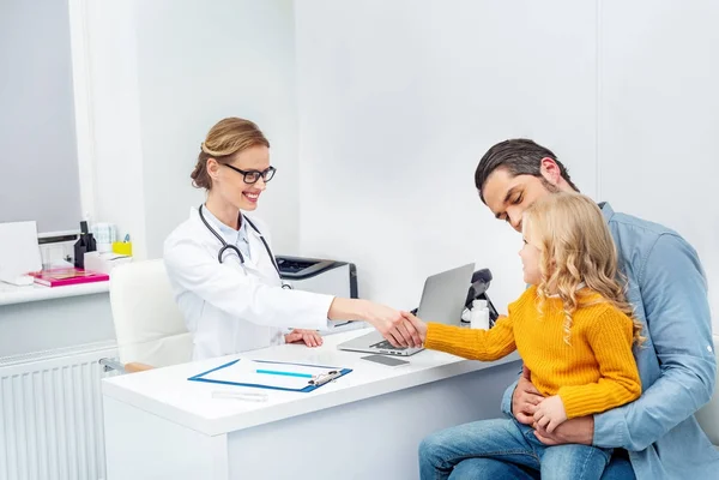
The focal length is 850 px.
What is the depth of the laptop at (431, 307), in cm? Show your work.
Edge pixels: (356, 352), (473, 263)
True size across the view ≈ 37.6 cm
Size in the image = √((473 - 356)² + (352 - 263)²) = 147 px
Distance = focal length × true size / size in the image = 850 × 37.6 / 147 = 217.4 cm
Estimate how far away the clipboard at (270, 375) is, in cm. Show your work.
Edge pixels: (188, 379), (351, 370)
True size across the view ≈ 36.8 cm
Size in the image = √((351 - 188)² + (379 - 370)²) = 163 px
Distance = focal length × true size / size in the image = 850 × 36.8 / 163 = 191.9 cm
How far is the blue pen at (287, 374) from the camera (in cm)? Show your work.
Edge pixels: (256, 370), (312, 376)
True size across the view ≈ 12.7 cm
Size in the image = √((312 - 256)² + (376 - 370)²) = 56 px
Distance = focal length × true size / size in the image = 850 × 12.7 / 56 = 192.8 cm
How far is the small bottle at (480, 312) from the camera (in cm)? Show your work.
Edge pixels: (480, 299), (480, 329)
True size across the view ≈ 8.1 cm
Size in the image = 329 - 299 = 30 px
Distance = focal length × true size / size in the image = 850 × 8.1 / 30 = 229.5 cm
